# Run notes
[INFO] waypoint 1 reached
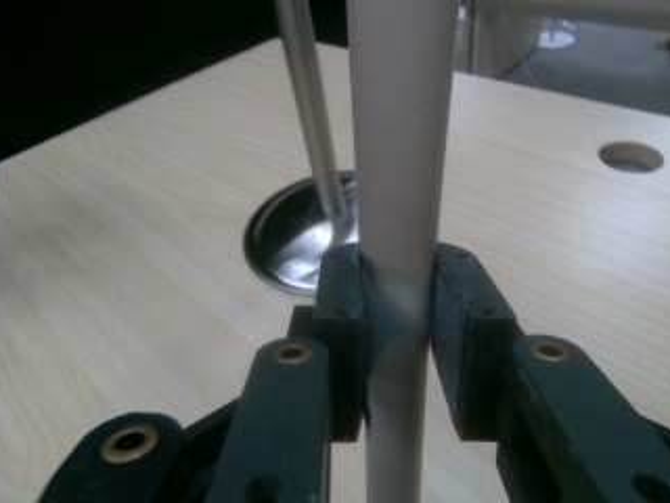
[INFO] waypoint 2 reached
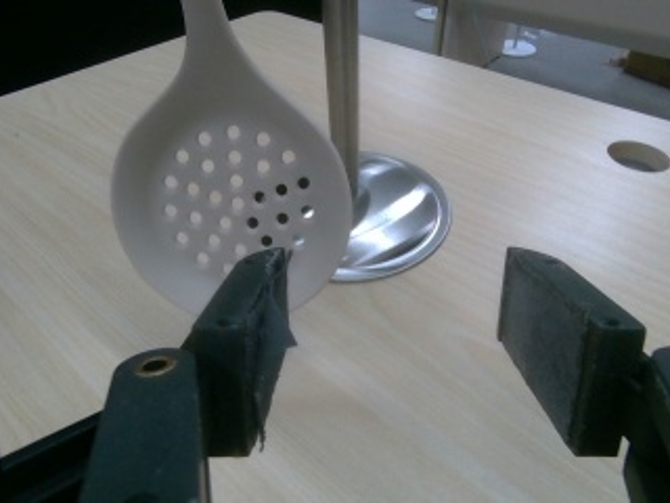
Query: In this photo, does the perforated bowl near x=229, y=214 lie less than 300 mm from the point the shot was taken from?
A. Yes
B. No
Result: A.
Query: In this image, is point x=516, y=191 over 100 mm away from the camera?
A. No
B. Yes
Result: B.
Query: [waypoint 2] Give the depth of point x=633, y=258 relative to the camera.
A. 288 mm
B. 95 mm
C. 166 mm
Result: A.
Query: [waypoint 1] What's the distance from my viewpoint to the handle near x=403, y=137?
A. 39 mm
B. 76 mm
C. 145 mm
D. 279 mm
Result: B.
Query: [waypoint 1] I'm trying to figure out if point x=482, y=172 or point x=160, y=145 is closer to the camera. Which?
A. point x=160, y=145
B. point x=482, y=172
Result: B.
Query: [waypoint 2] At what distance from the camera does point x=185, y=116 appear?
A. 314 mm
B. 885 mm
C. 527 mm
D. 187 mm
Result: D.
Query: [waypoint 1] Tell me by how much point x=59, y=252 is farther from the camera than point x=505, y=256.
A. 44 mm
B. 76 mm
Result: B.
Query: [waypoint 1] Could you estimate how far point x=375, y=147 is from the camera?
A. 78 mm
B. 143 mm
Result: A.
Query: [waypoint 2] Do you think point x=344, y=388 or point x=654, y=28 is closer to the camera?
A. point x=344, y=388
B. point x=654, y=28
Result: A.
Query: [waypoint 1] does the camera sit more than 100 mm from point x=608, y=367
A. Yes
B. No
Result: A.
